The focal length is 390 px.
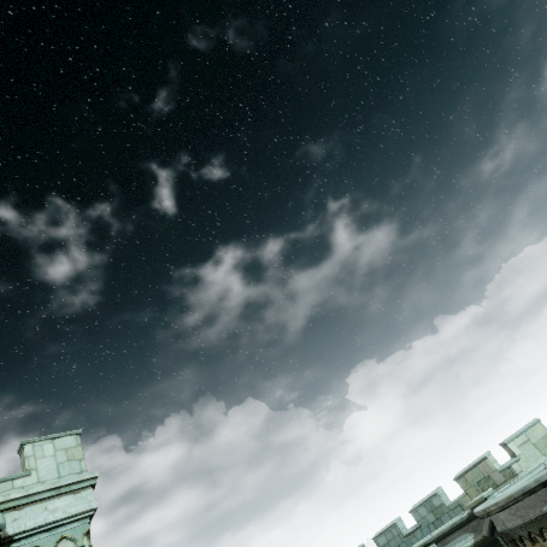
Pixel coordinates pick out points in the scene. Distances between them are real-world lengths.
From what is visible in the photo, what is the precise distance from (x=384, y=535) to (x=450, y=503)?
4.91 meters

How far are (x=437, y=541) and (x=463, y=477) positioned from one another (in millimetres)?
4045

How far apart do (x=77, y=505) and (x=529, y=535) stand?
12820 mm

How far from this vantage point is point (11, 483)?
8.30 meters

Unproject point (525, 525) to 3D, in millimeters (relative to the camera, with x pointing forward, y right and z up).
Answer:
(10626, 7811, -7830)

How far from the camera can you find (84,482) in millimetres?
8826

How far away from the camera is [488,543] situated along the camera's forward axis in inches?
528

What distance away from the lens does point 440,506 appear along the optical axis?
18507mm

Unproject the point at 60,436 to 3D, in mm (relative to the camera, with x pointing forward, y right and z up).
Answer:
(9530, -5190, -4111)

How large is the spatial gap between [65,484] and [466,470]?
17701 mm

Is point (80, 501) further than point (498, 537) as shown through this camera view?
No

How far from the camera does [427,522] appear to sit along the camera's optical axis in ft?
62.2

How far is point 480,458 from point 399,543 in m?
7.51

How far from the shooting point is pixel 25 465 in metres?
8.73

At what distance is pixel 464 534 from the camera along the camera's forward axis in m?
14.2

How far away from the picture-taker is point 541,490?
9992 millimetres

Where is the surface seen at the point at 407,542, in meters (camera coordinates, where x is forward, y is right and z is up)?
(19.69, 7.59, -15.20)

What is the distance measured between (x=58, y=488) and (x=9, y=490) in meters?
0.91

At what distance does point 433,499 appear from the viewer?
1885cm
